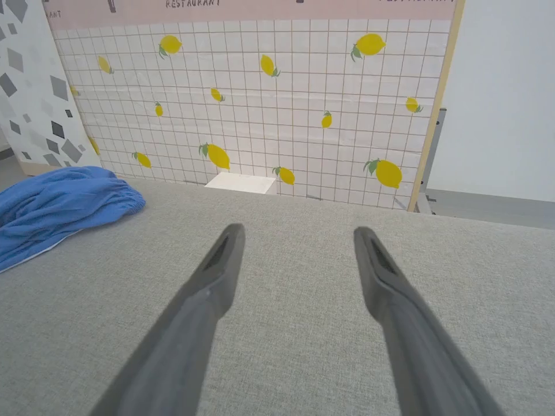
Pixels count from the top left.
Q1. If you measured straight from the garment at <28, 219> to the spot at <106, 115> with a ruler, what would you get? (Unit: cm) Number only.
A1. 90.3

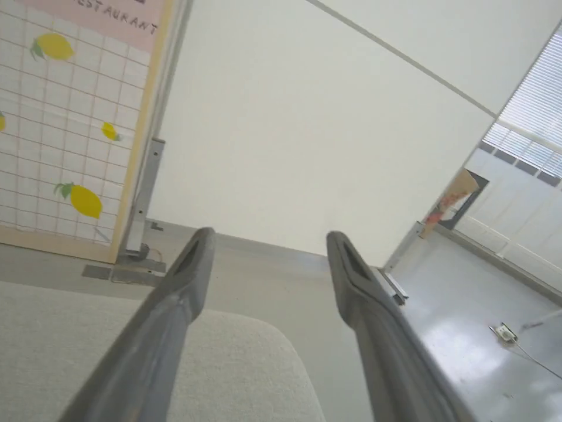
Q2. If you measured straight from the shiny grey floor at <469, 351> to the spot at <152, 29> with a ruler, what would you get? (Unit: cm) Number only.
A2. 156.7

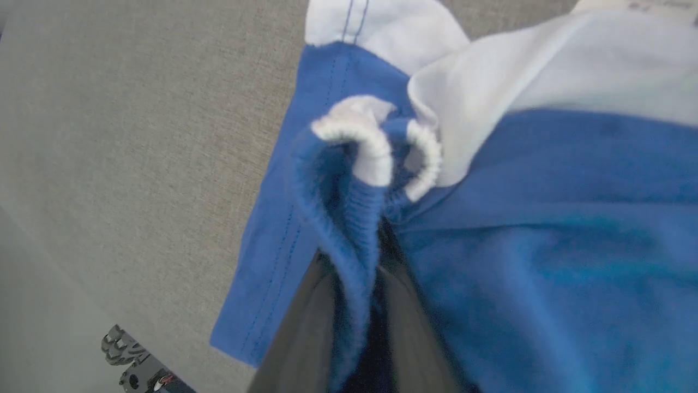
Q3. If you measured straight from the spot at <250, 84> to the spot at <245, 60> with a ruler, what would you get? (Unit: cm) Number only.
A3. 1.3

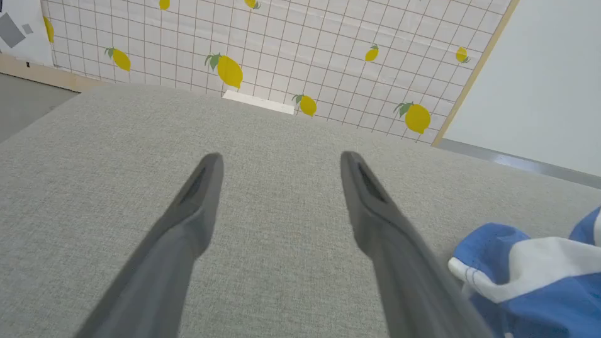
Q4. If you measured straight from the garment at <566, 283> to the spot at <552, 192> with a ruler, what would you get? (Unit: cm) Number only.
A4. 29.4

